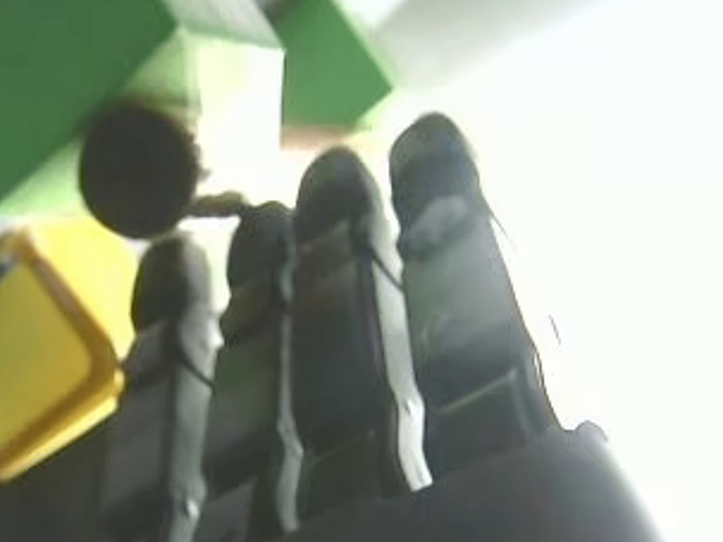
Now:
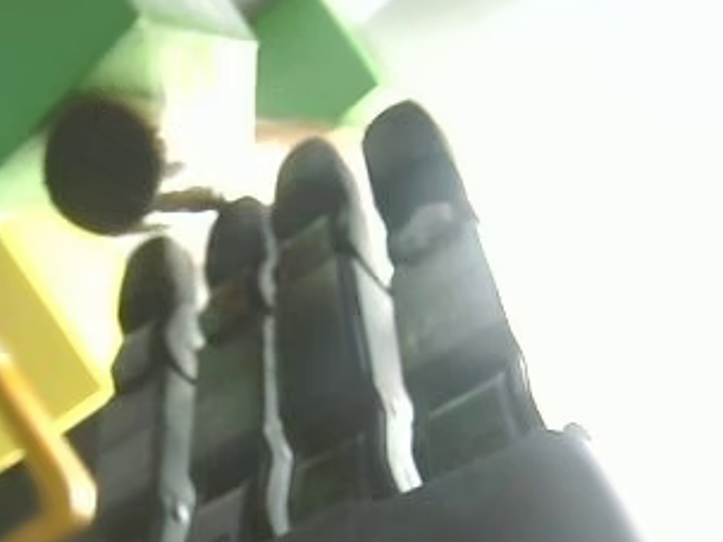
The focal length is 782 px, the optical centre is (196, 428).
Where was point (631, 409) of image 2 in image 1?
[644, 411]
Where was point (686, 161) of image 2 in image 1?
[699, 163]
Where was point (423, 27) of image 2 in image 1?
[436, 31]
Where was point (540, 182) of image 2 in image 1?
[553, 185]
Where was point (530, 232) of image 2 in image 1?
[543, 235]
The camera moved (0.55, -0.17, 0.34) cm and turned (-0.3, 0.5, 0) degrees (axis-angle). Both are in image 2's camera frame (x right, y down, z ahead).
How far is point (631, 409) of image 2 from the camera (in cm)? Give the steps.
Same point in image 1: (644, 411)
Lens distortion: small
Without the rotation = (644, 411) rotated by (0.3, -0.5, 0) degrees = (635, 407)
Disparity in x = 635 - 631 = 4 px, too small to triangulate
Depth ≈ 63.2 cm
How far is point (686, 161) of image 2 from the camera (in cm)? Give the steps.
Same point in image 1: (699, 163)
Lens distortion: small
Without the rotation = (699, 163) rotated by (0.3, -0.5, 0) degrees = (690, 160)
Disparity in x = 690 - 686 = 4 px, too small to triangulate
Depth ≈ 52.3 cm
